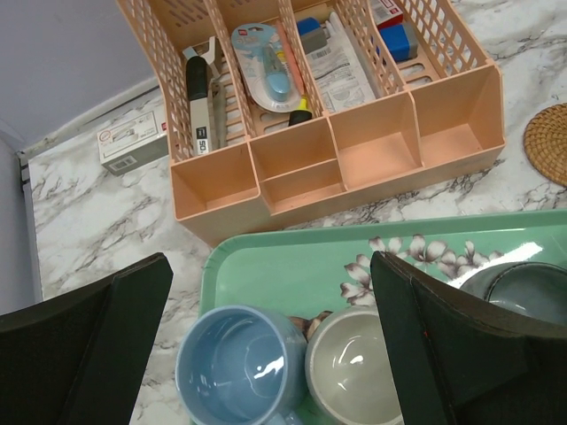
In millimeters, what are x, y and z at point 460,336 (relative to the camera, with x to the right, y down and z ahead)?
(38, 26, 75)

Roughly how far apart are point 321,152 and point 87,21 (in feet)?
1.137

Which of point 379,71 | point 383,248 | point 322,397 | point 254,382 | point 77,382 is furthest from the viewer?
point 379,71

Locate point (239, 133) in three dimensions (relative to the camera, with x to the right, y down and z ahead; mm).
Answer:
(-61, -108, 447)

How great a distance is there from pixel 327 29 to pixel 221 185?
27.5 centimetres

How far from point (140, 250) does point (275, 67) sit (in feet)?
0.922

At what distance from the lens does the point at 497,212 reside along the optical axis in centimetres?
35.3

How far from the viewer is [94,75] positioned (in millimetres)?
496

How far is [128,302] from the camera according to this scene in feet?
0.363

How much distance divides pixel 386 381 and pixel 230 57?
0.386 meters

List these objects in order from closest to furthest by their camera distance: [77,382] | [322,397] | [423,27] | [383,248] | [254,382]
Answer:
[77,382], [322,397], [254,382], [383,248], [423,27]

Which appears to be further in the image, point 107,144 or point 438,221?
point 107,144

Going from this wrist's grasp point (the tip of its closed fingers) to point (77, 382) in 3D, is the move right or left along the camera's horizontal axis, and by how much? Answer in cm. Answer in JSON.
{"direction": "left", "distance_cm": 4.4}

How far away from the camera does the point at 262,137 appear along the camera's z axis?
1.102 feet

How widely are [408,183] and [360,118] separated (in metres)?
0.085

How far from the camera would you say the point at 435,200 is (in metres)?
0.371

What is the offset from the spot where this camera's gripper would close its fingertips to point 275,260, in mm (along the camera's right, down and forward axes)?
(-4, 28, 224)

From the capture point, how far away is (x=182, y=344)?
27.3cm

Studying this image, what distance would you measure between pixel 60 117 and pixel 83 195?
15.6 centimetres

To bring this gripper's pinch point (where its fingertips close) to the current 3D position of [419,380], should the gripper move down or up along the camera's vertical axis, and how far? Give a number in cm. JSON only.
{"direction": "down", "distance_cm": 2.8}

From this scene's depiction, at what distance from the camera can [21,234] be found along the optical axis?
0.475 m

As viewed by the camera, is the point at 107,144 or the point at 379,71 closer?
the point at 379,71

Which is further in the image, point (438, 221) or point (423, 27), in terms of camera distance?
point (423, 27)

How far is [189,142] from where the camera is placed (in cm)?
42.6

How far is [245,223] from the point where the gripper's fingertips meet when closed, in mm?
211

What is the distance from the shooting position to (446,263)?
1.111 ft

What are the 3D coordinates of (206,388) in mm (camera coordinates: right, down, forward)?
(-70, 150, 303)
